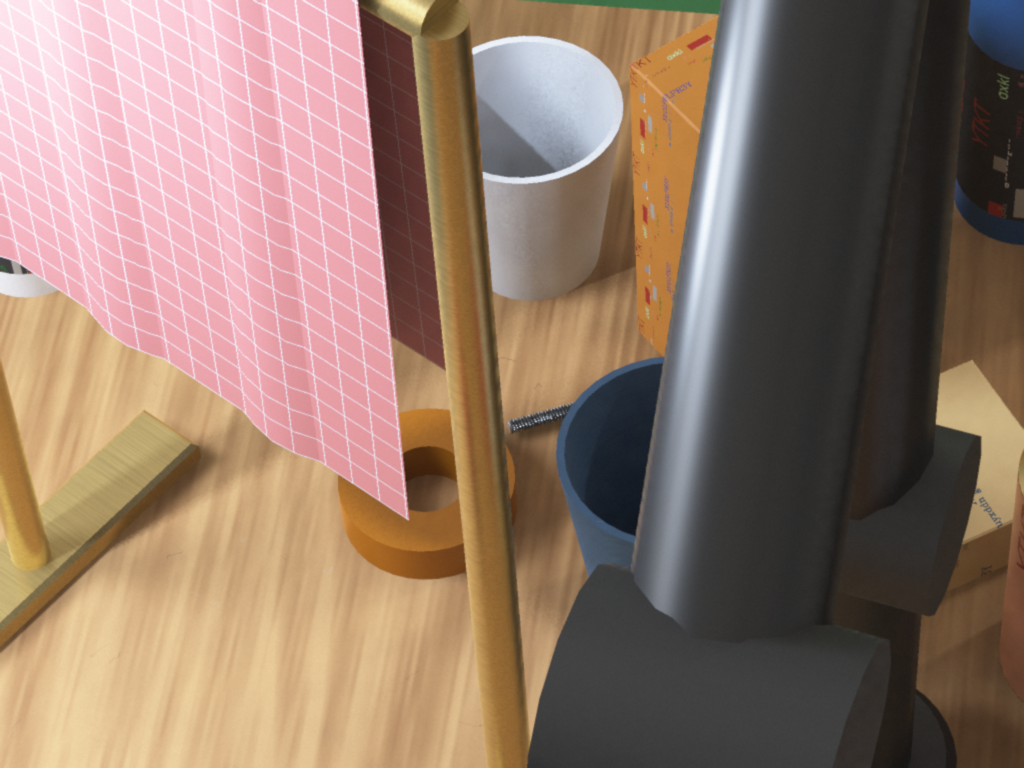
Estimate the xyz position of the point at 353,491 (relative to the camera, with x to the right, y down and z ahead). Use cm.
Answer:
(-6.2, 4.2, 138.7)

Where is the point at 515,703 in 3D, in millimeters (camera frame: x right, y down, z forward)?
(1, 105, 1168)

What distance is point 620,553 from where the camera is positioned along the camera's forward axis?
127.7 centimetres

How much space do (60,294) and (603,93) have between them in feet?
0.800

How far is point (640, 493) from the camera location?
135.9 centimetres

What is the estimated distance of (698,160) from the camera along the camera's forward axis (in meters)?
0.817

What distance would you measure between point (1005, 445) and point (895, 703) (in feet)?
0.590

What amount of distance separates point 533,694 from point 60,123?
1.182 ft

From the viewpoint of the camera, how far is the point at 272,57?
97.3cm

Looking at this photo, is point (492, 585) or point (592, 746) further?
point (492, 585)

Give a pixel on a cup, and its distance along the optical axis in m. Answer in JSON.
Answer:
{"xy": [540, 134], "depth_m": 1.471}

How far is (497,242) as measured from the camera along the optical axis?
1.433 metres

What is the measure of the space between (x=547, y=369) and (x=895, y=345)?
1.282ft

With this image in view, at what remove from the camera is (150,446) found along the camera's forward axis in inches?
55.70

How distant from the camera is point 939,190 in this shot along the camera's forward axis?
1023 millimetres

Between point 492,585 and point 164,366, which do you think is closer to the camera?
point 492,585

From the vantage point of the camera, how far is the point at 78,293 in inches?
45.54

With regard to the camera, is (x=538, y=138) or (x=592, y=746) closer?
(x=592, y=746)
